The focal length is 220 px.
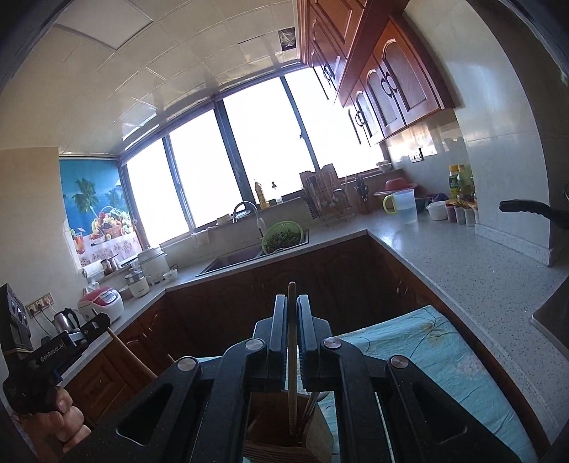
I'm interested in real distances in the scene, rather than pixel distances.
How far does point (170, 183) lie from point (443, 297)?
2181 millimetres

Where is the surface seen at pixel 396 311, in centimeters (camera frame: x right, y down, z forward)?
(48.8, 30.6, 87.4)

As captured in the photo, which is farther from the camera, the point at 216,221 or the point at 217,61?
the point at 216,221

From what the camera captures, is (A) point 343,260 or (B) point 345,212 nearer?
(A) point 343,260

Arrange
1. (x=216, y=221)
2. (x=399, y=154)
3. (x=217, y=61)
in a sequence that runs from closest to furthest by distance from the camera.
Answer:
(x=217, y=61) → (x=399, y=154) → (x=216, y=221)

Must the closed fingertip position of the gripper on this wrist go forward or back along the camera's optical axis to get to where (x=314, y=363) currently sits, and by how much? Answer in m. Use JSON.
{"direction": "back", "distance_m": 0.059}

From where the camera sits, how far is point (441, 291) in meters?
0.408

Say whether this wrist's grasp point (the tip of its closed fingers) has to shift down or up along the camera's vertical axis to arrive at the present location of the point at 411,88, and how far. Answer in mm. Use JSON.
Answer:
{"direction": "up", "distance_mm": 616}

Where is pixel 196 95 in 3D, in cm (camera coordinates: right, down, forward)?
(-81.6, -130.4, 147.6)

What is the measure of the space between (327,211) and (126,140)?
6.912 feet

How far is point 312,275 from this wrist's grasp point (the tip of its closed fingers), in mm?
1077

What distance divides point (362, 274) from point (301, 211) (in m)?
0.674

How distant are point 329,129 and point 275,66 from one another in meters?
0.753

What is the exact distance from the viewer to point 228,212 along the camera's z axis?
5.965 feet

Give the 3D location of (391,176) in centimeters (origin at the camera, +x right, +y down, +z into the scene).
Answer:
(80.2, -52.3, 151.3)

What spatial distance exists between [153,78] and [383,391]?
5.784 feet

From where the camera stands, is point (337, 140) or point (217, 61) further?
point (337, 140)

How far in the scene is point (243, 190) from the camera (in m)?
1.745

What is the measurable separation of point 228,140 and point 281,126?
0.467 meters

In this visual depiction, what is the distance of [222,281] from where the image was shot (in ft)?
4.127

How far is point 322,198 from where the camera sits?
145.1 cm

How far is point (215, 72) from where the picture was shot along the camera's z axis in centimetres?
123.0

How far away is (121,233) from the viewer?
1.670 meters

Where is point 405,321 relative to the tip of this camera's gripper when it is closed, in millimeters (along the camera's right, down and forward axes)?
(272, 144, 306)

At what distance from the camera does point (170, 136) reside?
1702 mm

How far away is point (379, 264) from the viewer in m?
1.024

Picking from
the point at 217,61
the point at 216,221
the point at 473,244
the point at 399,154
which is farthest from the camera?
the point at 216,221
